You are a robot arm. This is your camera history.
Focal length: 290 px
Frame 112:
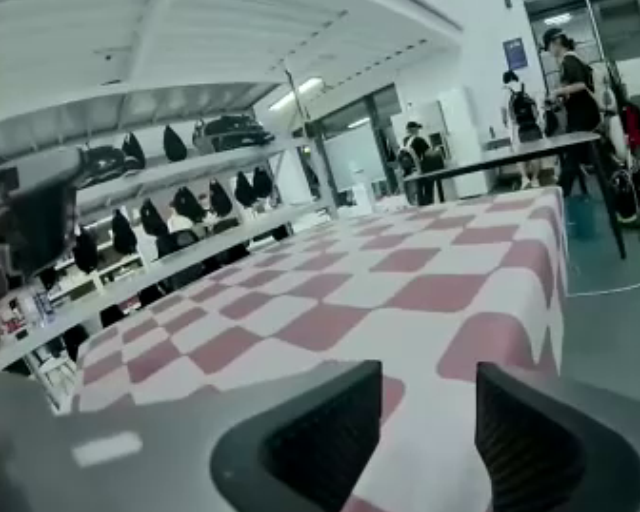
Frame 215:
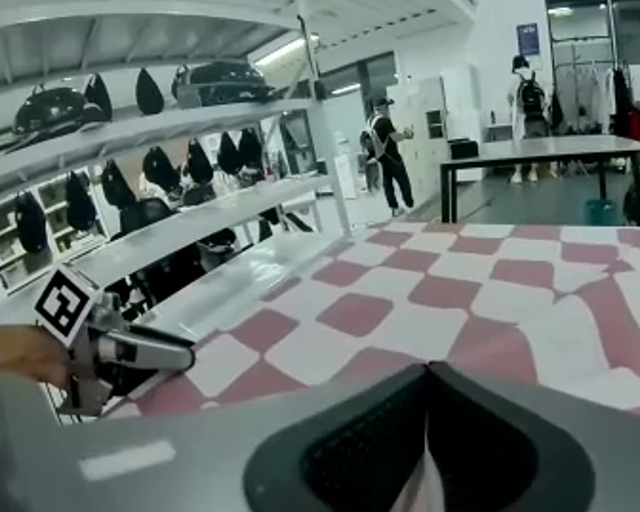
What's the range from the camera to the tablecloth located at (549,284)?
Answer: Roughly 0.26 m.
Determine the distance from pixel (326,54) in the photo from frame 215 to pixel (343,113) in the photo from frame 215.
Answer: Roughly 1.18 m.
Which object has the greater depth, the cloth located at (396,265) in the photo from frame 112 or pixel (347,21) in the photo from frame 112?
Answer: Pixel (347,21) in the photo from frame 112.
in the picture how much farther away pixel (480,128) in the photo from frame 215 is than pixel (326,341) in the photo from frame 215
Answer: Roughly 2.92 m.
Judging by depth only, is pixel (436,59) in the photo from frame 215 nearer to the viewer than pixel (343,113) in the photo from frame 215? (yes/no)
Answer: Yes.
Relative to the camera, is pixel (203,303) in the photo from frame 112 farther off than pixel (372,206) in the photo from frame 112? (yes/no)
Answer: No.
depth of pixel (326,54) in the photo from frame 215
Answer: Roughly 4.80 m.
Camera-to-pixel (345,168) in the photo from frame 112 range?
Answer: Roughly 6.14 m.
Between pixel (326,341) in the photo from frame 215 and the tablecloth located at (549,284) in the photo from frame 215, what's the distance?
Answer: Roughly 0.27 m.
